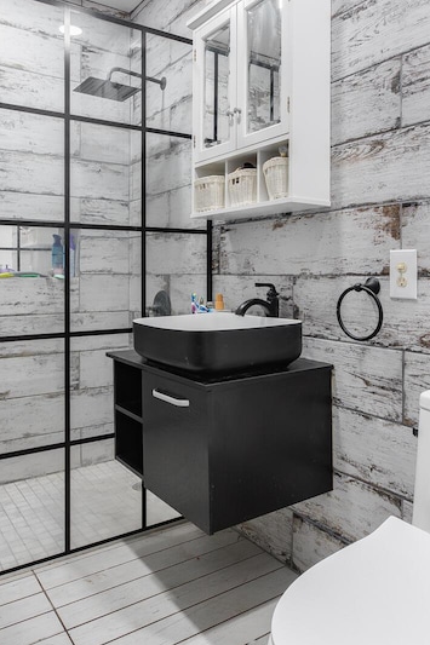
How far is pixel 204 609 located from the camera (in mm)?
1963

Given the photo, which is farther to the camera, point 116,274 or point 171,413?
point 116,274

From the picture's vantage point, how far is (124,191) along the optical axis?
7.73 ft

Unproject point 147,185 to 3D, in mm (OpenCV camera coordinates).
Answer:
(-299, -617, 2418)

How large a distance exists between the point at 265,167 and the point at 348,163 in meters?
0.29

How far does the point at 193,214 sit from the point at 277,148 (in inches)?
21.4

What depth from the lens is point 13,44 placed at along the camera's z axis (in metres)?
2.62

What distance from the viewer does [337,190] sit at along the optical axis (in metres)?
1.83

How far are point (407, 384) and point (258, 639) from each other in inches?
36.4

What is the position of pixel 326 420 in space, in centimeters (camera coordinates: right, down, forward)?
(39, 33, 190)

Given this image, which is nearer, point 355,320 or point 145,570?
point 355,320

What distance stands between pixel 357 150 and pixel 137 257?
1.10 meters

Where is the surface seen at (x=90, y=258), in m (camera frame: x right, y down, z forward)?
(-0.52, -0.28, 2.31)

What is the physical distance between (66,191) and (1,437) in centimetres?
101

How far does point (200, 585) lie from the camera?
210 cm

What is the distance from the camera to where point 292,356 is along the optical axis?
1.89 meters

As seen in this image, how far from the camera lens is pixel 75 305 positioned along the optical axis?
7.45 ft

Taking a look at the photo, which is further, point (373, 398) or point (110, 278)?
point (110, 278)

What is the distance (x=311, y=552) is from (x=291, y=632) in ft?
3.61

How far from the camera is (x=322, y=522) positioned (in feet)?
6.58

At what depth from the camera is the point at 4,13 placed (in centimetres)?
260
